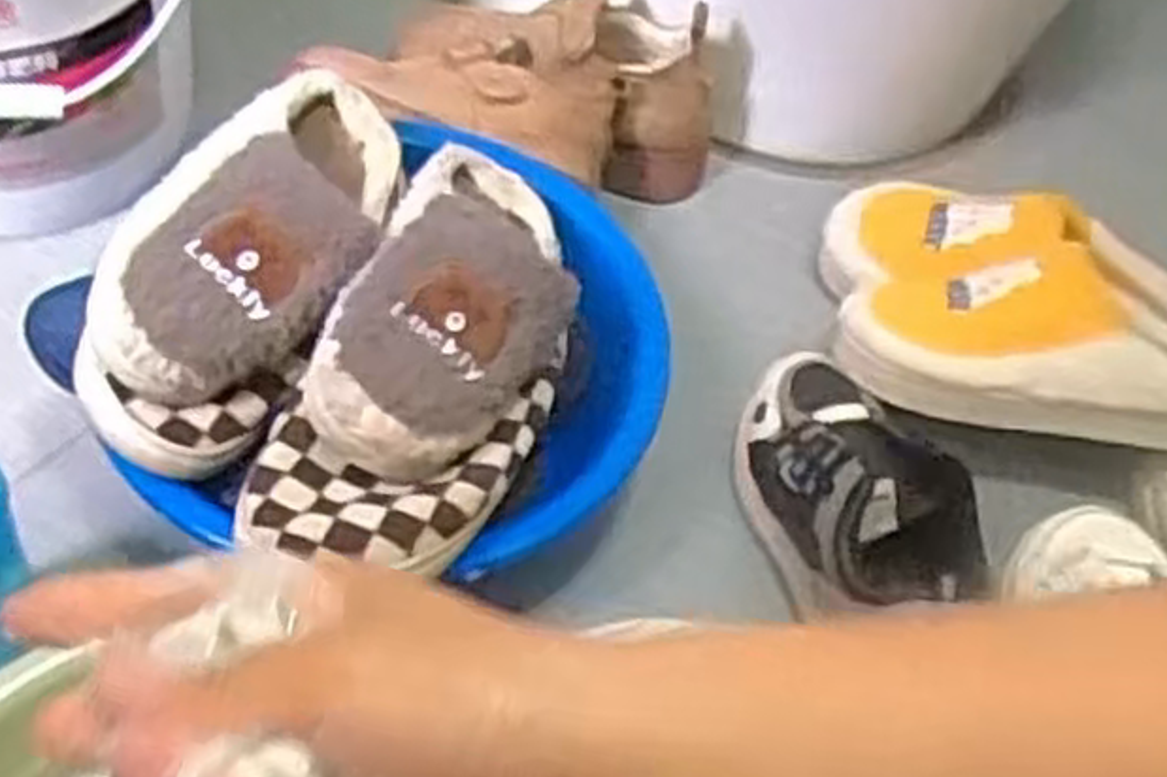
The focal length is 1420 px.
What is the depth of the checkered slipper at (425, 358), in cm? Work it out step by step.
Edge pixels: (517, 174), (311, 559)
True size parallel to the image plane: about 23.8 cm
Size in pixels = sqrt((517 - 311)^2 + (559 - 174)^2) = 437 px
Distance = focal length * true size / size in pixels = 1420 * 23.8 / 437 = 77.3 cm
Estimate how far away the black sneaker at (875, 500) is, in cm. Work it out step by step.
Edge pixels: (821, 353), (821, 618)
True size parallel to the image plane: about 16.1 cm
Size in pixels = 618 - 353 = 265 px
Distance = focal length * true size / size in pixels = 1420 * 16.1 / 265 = 86.3 cm
